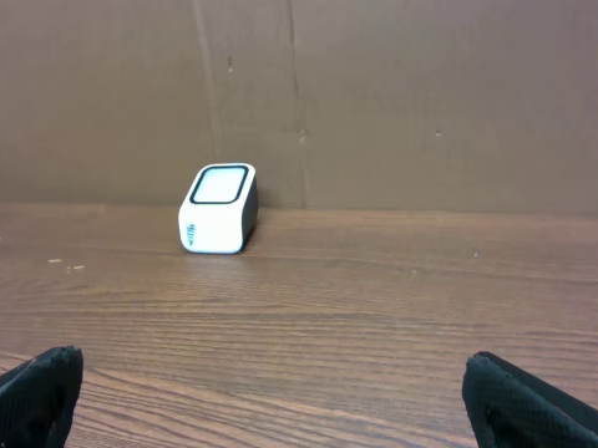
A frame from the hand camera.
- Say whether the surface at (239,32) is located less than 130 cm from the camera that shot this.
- Yes.
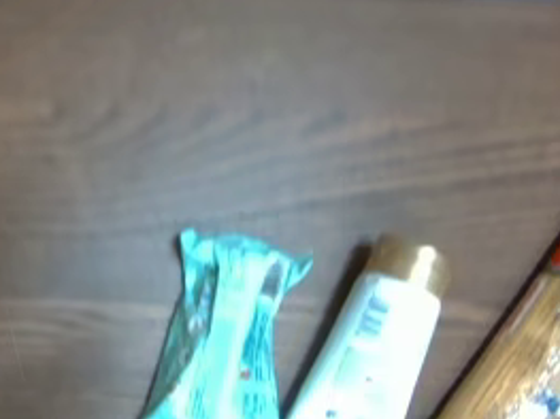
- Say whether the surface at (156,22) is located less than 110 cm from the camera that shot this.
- Yes.
